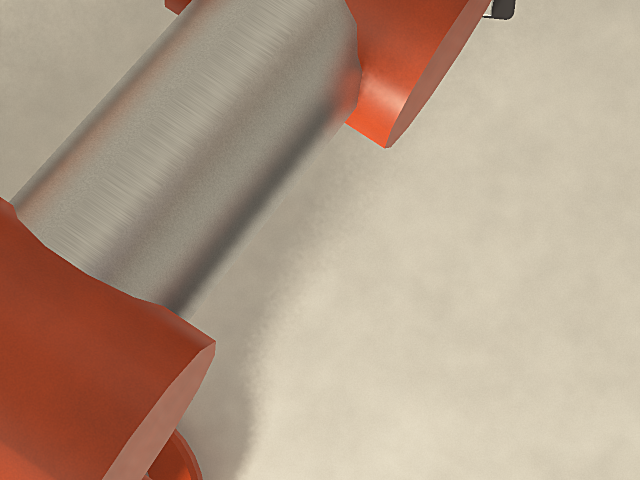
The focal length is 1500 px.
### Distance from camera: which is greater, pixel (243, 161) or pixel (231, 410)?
pixel (231, 410)

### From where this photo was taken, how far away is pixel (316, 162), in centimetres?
105.2

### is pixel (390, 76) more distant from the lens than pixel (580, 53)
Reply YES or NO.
NO

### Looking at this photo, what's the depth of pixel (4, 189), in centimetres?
105.7

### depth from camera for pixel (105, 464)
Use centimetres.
49.6

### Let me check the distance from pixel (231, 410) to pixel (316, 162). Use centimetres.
18.2

